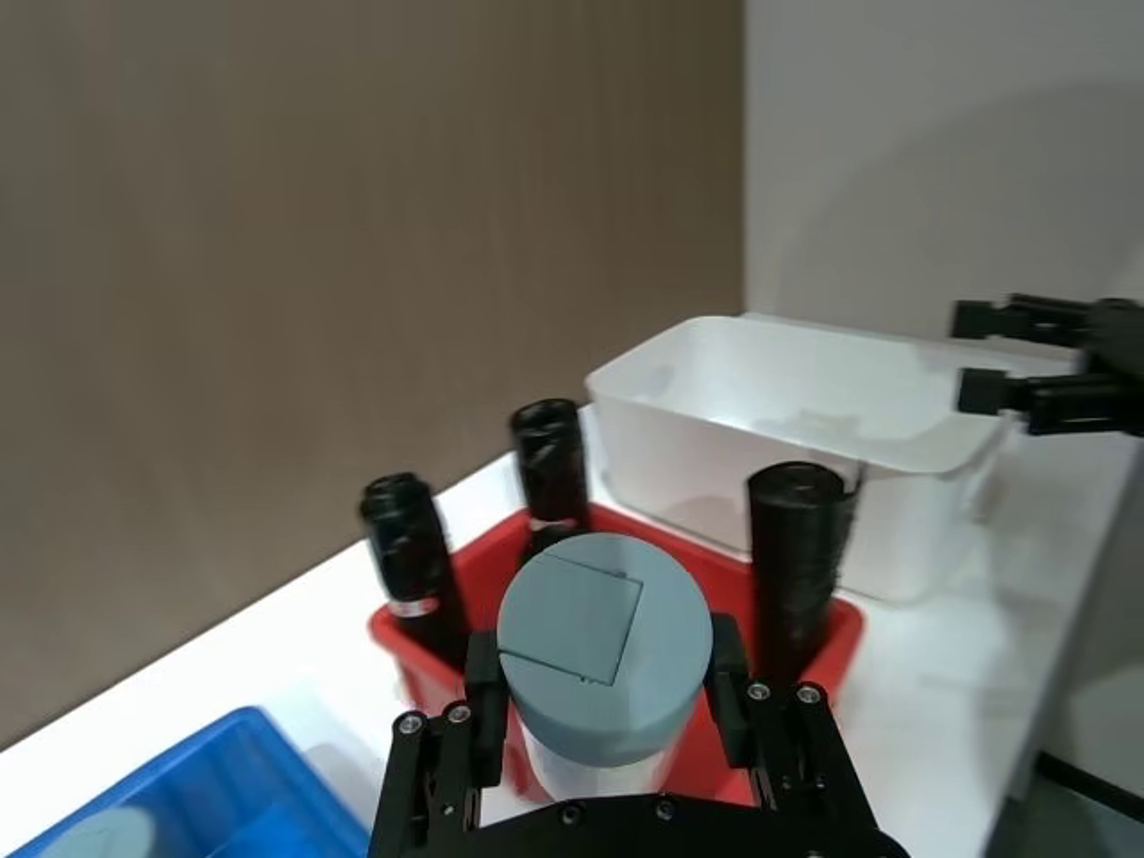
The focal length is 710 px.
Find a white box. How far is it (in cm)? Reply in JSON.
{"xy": [721, 397], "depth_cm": 72.8}
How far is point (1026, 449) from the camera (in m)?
0.636
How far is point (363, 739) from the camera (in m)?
0.440
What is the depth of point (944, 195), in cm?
81.1
